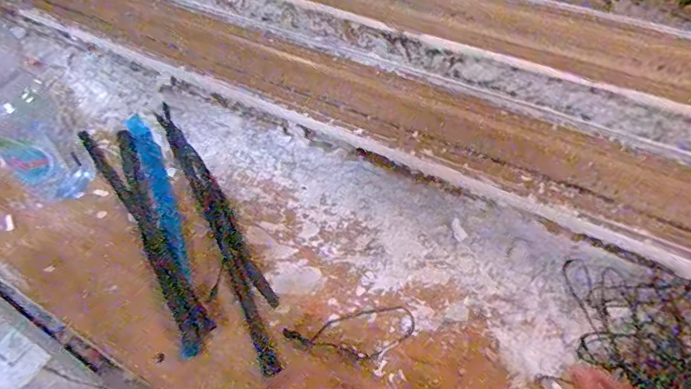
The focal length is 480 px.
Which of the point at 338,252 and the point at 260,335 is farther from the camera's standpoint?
the point at 338,252

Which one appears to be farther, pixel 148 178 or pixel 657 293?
pixel 148 178

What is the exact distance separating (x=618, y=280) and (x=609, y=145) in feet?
0.42

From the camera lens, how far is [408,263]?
0.44 meters

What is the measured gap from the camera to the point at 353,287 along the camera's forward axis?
16.98 inches

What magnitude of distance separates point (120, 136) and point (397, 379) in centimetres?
40.6

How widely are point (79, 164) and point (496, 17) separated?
51.7 centimetres

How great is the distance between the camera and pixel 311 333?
405mm

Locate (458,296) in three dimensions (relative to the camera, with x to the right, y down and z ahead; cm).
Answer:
(9.8, 8.9, 42.3)

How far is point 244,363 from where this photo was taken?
15.50 inches

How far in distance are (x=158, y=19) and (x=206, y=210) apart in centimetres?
27.5

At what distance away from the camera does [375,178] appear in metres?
0.51

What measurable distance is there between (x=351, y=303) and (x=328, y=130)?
18.0 centimetres

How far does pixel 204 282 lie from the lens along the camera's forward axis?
438mm

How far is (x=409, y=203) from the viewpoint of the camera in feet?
1.58

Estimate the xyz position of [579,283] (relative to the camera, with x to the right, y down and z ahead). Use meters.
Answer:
(0.203, 0.078, 0.422)

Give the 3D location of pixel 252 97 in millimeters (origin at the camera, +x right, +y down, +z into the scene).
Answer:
(-101, -106, 528)

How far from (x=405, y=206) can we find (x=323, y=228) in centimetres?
8.4

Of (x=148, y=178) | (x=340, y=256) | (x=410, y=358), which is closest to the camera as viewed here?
(x=410, y=358)

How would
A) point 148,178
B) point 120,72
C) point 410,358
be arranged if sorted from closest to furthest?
1. point 410,358
2. point 148,178
3. point 120,72

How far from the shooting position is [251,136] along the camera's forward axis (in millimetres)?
553

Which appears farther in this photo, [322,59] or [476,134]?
[322,59]

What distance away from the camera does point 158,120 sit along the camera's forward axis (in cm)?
57.2
